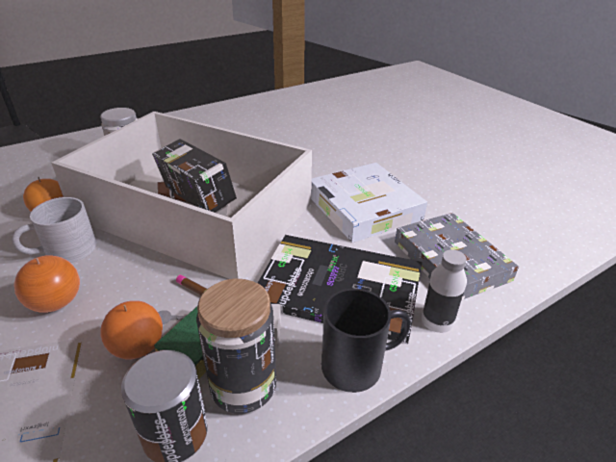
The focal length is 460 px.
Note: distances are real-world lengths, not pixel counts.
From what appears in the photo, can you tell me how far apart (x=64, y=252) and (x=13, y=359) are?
0.649 ft

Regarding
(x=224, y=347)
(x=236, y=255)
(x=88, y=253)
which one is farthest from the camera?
(x=88, y=253)

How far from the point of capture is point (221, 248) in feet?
2.334

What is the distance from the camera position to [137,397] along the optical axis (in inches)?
17.62

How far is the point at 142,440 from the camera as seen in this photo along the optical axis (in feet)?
1.580

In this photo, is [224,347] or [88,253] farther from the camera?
[88,253]

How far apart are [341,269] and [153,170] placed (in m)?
0.520

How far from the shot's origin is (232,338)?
1.555 ft

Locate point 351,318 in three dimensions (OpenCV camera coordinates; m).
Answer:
(0.058, 0.116, 0.611)

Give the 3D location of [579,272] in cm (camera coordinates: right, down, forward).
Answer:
(45.7, 7.0, 76.9)

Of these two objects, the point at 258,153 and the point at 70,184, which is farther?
the point at 258,153

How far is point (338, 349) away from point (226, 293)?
149 millimetres

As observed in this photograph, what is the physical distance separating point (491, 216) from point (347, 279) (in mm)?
362

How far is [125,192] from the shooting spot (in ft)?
2.455

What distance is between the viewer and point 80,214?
749 mm

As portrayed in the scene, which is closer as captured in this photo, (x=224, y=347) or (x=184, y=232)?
(x=224, y=347)

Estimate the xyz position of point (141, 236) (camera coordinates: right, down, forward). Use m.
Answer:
(-0.288, 0.009, 0.795)

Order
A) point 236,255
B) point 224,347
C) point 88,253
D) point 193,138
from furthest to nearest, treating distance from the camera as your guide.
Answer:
point 193,138 > point 88,253 > point 236,255 > point 224,347

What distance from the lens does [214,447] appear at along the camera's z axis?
1.712 feet

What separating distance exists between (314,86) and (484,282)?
969mm

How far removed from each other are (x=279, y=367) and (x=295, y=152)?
41.6cm

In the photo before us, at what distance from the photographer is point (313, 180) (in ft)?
3.007

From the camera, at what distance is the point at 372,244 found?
0.821 metres
